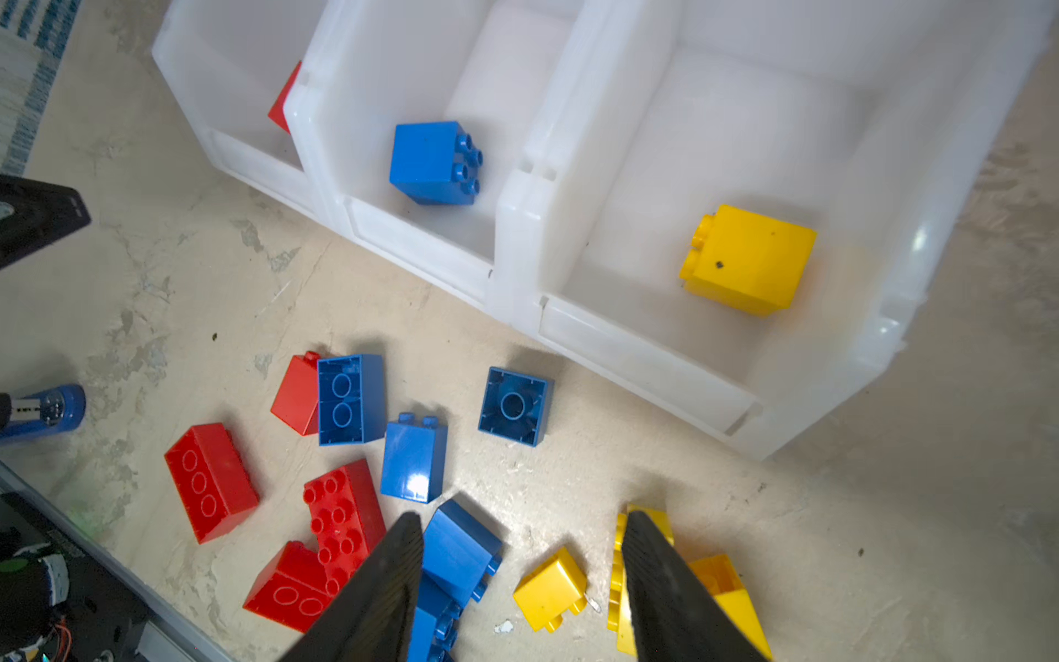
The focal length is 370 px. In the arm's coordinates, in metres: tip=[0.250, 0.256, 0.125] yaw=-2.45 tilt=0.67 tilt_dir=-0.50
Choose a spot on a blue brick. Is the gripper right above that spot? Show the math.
Blue brick: pixel (516, 403)
Going straight down, the gripper lands at: (578, 457)
Offset right in the image ≈ -0.030 m
Offset up in the image ≈ 0.028 m
Image right, in the arm's axes = (cos(yaw), sin(yaw)) = (cos(-2.45), sin(-2.45)) = (-0.770, -0.638)
Image up, in the arm's axes = (-sin(yaw), cos(yaw)) = (0.638, -0.770)
Move = offset right × image right + offset up × image up = -0.030 × (-0.770, -0.638) + 0.028 × (0.638, -0.770) = (0.041, -0.002) m
Target = tip + move = (0.250, 0.256) + (0.041, -0.002) = (0.291, 0.254) m
Length of the move = √(0.041² + (-0.002)²) = 0.041 m
Lined up (within 0.02 m)? 0.041 ≥ 0.02, so no
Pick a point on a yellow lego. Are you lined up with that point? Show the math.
Yellow lego: pixel (549, 591)
Going straight down, the gripper lands at: (578, 457)
Offset right in the image ≈ -0.014 m
Offset up in the image ≈ -0.057 m
Image right, in the arm's axes = (cos(yaw), sin(yaw)) = (cos(-2.45), sin(-2.45)) = (-0.770, -0.638)
Image up, in the arm's axes = (-sin(yaw), cos(yaw)) = (0.638, -0.770)
Move = offset right × image right + offset up × image up = -0.014 × (-0.770, -0.638) + (-0.057) × (0.638, -0.770) = (-0.026, 0.053) m
Target = tip + move = (0.250, 0.256) + (-0.026, 0.053) = (0.224, 0.309) m
Length of the move = √((-0.026)² + 0.053²) = 0.059 m
Lined up (within 0.02 m)? 0.059 ≥ 0.02, so no
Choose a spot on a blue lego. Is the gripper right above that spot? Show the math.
Blue lego: pixel (436, 164)
Going straight down, the gripper lands at: (578, 457)
Offset right in the image ≈ -0.066 m
Offset up in the image ≈ 0.147 m
Image right, in the arm's axes = (cos(yaw), sin(yaw)) = (cos(-2.45), sin(-2.45)) = (-0.770, -0.638)
Image up, in the arm's axes = (-sin(yaw), cos(yaw)) = (0.638, -0.770)
Move = offset right × image right + offset up × image up = -0.066 × (-0.770, -0.638) + 0.147 × (0.638, -0.770) = (0.145, -0.071) m
Target = tip + move = (0.250, 0.256) + (0.145, -0.071) = (0.395, 0.185) m
Length of the move = √(0.145² + (-0.071)²) = 0.161 m
Lined up (within 0.02 m)? 0.161 ≥ 0.02, so no
